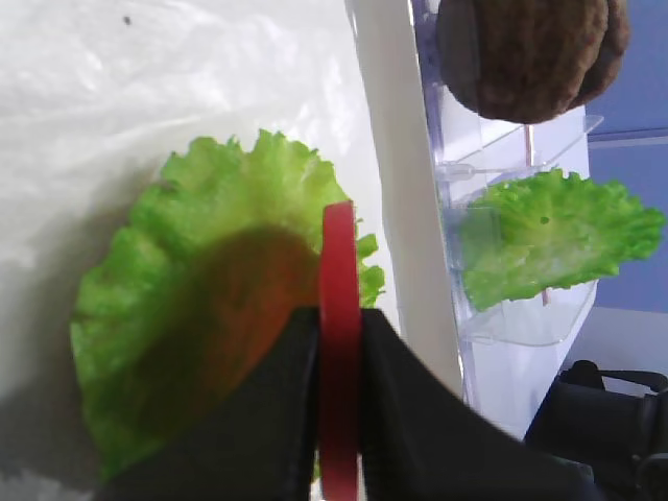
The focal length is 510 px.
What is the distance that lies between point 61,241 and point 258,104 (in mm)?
81

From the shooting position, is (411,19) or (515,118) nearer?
(411,19)

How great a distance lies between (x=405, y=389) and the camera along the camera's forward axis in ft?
0.264

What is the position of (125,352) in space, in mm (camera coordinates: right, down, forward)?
(-49, 29, 120)

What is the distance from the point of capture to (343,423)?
0.101 meters

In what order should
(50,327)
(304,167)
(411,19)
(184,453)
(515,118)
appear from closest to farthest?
(184,453)
(50,327)
(304,167)
(411,19)
(515,118)

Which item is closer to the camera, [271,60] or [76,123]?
[76,123]

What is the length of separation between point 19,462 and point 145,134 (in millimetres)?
89

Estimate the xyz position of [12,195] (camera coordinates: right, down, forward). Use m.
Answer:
(-0.076, -0.007, 0.121)

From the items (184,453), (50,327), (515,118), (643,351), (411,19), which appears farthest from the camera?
(643,351)

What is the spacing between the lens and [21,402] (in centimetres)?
12.3

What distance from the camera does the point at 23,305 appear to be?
0.123 metres

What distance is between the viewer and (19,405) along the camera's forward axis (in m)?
0.123

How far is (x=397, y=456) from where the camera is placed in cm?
6.3

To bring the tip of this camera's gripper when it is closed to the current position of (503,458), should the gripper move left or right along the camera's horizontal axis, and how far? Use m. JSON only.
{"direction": "right", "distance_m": 0.019}

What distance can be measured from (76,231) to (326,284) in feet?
0.231

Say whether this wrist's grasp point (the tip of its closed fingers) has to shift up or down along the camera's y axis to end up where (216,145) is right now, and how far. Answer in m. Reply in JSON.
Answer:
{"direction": "up", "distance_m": 0.050}

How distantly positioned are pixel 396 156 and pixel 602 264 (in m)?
0.158

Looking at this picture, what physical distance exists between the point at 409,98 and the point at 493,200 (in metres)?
0.096

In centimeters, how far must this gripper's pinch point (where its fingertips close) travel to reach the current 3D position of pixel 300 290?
4.4

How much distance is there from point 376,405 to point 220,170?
0.276ft

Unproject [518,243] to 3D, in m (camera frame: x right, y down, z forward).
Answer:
(0.106, 0.010, 0.296)

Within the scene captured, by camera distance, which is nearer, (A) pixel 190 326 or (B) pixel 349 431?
(B) pixel 349 431

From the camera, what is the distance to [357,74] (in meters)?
0.226

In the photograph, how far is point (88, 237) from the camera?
0.443 ft

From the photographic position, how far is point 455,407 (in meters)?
0.075

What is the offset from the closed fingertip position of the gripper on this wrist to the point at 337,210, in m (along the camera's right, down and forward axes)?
(0.000, -0.032, 0.007)
